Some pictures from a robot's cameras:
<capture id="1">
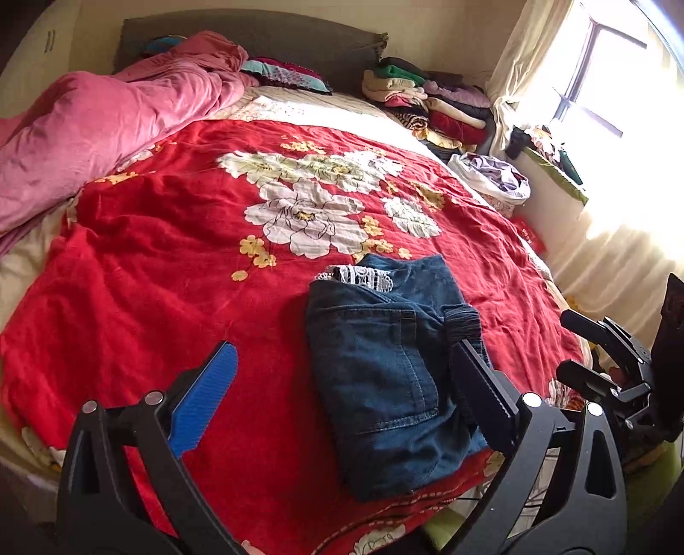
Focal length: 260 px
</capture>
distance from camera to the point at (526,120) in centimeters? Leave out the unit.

146.8

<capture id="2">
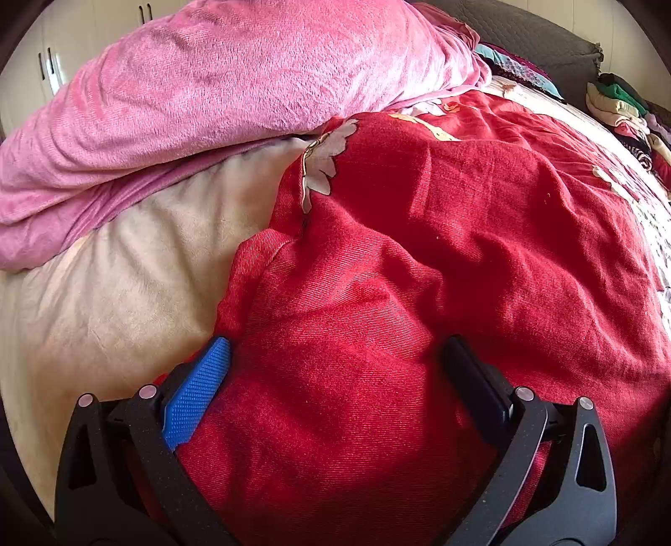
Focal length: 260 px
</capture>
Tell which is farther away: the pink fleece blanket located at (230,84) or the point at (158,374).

pink fleece blanket located at (230,84)

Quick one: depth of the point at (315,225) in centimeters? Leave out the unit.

11.5

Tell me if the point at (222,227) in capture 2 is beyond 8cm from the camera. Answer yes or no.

yes

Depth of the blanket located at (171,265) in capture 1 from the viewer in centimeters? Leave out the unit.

23.2

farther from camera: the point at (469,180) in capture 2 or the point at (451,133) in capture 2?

point at (451,133) in capture 2

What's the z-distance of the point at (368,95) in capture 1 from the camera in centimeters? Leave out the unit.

161.4

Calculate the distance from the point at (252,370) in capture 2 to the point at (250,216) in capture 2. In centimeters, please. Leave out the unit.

10.0

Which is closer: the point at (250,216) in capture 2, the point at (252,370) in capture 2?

point at (252,370) in capture 2

